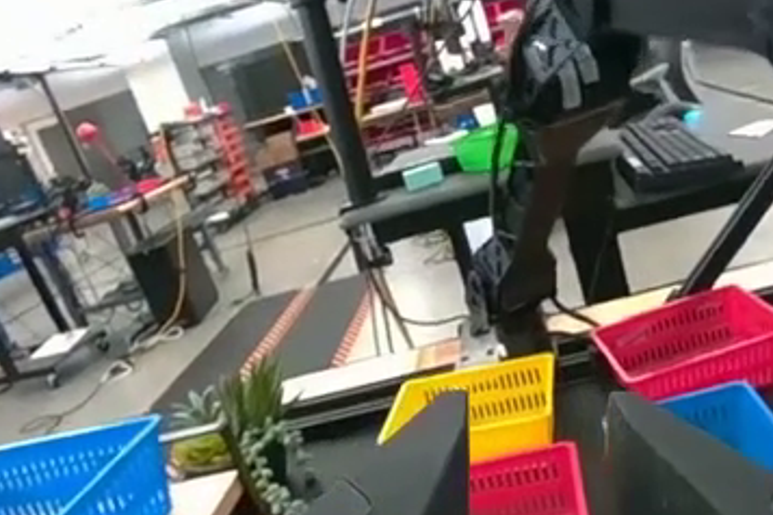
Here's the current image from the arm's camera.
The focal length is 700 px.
What distance along the pointing axis separates the jaws from the blue basket at column 40, row 490 in millimeters? A rough figure will do.
256 millimeters
How far do I need to slide sideways to line up with the blue basket at column 40, row 490 in millimeters? A rough figure will do.
left: 273 millimeters
What's the image-vertical offset of the blue basket at column 40, row 490 from the gripper's line in the wrist camera in millimeters? A rough figure will do.
down: 195 millimeters
